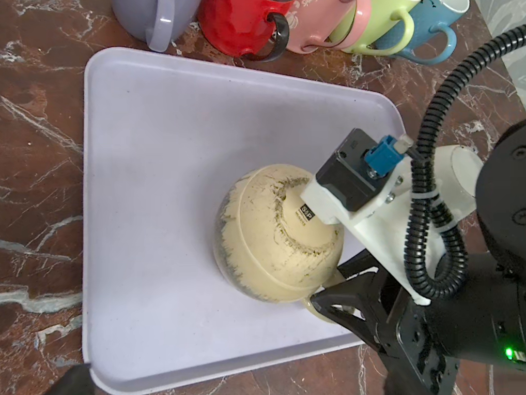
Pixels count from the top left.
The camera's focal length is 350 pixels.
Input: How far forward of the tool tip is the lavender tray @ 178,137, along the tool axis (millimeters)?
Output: around 252 millimeters
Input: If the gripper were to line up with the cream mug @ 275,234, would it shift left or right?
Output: right
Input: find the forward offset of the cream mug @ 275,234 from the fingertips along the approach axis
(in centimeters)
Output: around 13.8 centimeters
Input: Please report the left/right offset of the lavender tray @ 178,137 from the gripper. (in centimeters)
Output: left 5.7 centimeters
